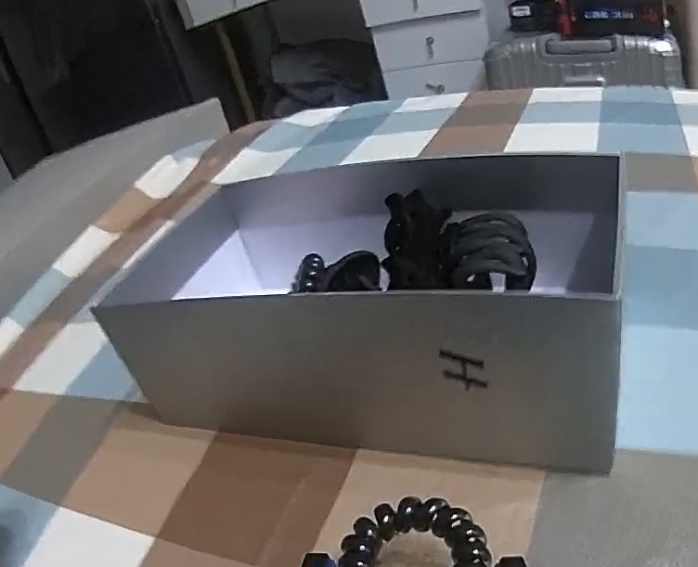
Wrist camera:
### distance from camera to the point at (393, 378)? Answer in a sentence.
The photo places the point at (393, 378) at a depth of 16.3 centimetres.

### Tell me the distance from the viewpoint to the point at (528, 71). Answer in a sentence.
The point at (528, 71) is at a depth of 128.0 centimetres.

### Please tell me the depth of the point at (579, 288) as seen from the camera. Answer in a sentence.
The point at (579, 288) sits 22.6 centimetres from the camera.

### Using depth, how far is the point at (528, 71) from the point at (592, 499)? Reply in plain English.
Straight-line distance, the point at (528, 71) to the point at (592, 499): 132.3 centimetres.

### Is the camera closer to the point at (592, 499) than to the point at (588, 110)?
yes

